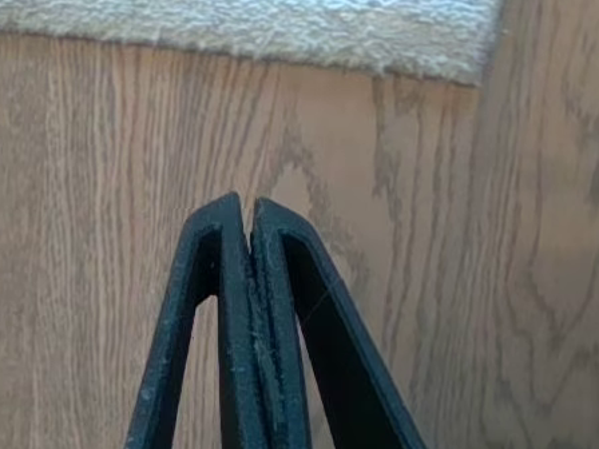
measured depth of the spot at pixel (278,177) ... 50.6cm
Euclidean the spot at pixel (278,177)–the spot at pixel (551,385) ... 22.6cm
distance camera to the spot at pixel (464,4) ... 46.8cm
